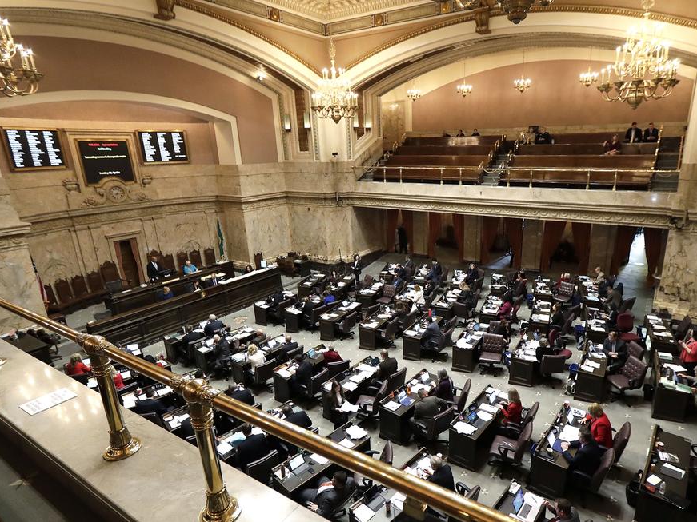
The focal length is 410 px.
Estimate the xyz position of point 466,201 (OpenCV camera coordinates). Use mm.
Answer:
(3924, -2005, 13809)

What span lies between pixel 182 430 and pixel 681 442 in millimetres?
6764

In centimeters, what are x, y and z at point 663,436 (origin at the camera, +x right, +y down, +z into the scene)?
(426, 237, 563)

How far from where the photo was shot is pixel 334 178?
16291mm

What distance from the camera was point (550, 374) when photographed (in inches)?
321

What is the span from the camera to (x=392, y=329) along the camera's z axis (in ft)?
32.8

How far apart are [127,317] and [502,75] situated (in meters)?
18.6

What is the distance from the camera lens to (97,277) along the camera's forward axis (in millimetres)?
13992

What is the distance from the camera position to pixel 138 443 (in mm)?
2265

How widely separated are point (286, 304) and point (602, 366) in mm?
7630

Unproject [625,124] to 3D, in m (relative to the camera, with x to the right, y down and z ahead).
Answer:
(11.55, -5.71, 17.35)

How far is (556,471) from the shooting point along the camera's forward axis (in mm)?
5391

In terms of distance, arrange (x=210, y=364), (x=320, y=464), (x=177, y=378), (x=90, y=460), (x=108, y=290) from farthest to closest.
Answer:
(x=108, y=290), (x=210, y=364), (x=320, y=464), (x=90, y=460), (x=177, y=378)

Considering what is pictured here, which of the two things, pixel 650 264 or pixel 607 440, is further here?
pixel 650 264

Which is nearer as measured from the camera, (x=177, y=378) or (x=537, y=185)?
(x=177, y=378)

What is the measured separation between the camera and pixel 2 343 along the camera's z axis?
364 cm

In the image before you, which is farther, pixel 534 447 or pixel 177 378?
pixel 534 447

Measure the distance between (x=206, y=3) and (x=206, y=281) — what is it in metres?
7.93

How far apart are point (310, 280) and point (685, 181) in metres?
10.5

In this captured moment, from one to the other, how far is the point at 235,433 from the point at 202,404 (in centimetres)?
479

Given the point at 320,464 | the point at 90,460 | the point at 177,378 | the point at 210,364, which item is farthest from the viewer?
the point at 210,364

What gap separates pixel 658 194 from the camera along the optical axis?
10.8 meters

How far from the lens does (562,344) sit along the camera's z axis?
8959 mm
